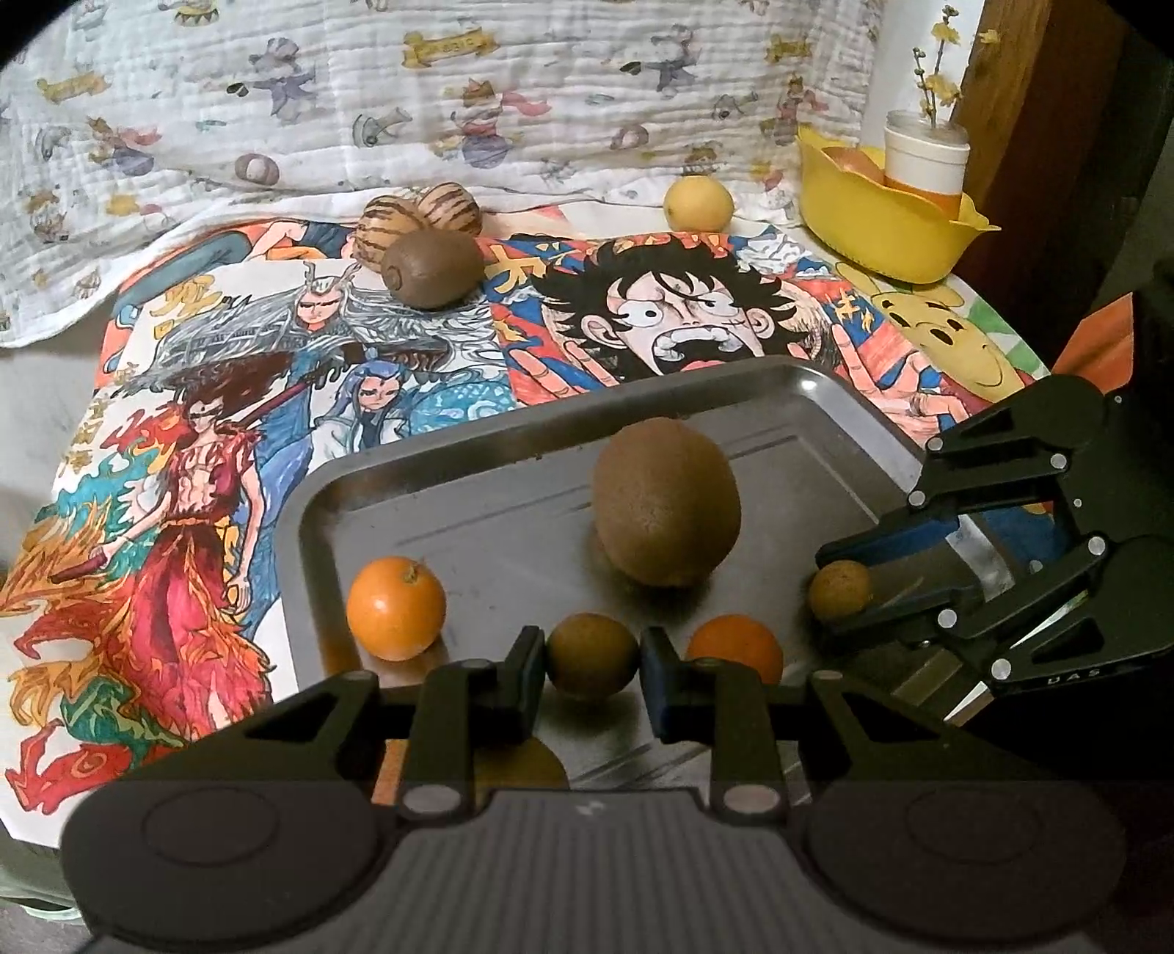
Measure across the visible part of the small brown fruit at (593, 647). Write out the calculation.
True size ≈ 2.7 cm
Edge pixels: (593, 612), (593, 703)
Apparent size = 703 − 612 = 91 px
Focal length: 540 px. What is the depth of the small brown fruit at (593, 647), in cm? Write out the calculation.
Distance = focal length × true size ÷ apparent size = 540 × 2.7 ÷ 91 = 16.0 cm
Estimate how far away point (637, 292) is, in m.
0.339
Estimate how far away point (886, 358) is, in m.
0.306
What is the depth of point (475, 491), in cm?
22.6
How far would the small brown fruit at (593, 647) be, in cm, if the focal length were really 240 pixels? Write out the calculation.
Distance = focal length × true size ÷ apparent size = 240 × 2.7 ÷ 91 = 7.1 cm
